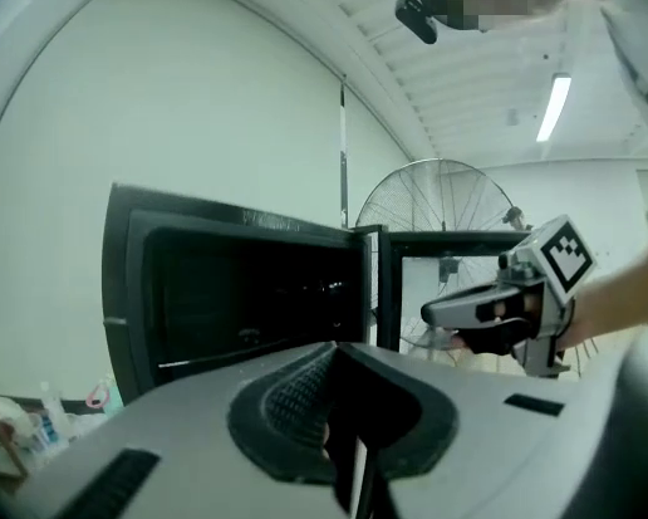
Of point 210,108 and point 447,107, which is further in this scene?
point 447,107

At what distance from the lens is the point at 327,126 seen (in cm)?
111.9

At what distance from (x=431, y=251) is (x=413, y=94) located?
2.436m

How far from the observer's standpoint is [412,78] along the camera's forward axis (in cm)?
137.6

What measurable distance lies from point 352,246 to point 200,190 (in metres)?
0.642

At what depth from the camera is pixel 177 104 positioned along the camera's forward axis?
0.497 meters

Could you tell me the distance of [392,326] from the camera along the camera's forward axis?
1.001 feet

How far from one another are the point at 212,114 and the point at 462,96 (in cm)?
256.2

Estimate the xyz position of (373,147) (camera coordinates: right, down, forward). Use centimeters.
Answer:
(47.1, -106.9, 159.7)

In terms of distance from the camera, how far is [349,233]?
1.043 feet

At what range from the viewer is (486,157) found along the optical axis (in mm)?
2324

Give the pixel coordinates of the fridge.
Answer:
[244, 302]

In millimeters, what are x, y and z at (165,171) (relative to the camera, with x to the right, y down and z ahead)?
(-565, -300, 517)

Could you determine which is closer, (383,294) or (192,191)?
(383,294)

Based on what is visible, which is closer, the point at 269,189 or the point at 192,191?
the point at 192,191

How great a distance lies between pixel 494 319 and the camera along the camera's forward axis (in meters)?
0.143

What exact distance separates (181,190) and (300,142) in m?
0.692

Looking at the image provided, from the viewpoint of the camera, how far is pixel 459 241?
0.895 feet
